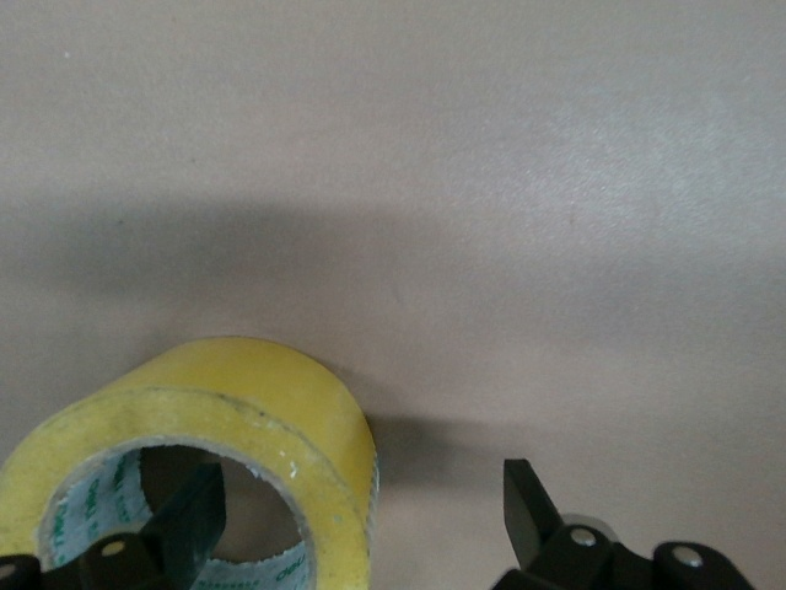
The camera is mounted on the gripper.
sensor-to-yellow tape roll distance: 12.5 centimeters.
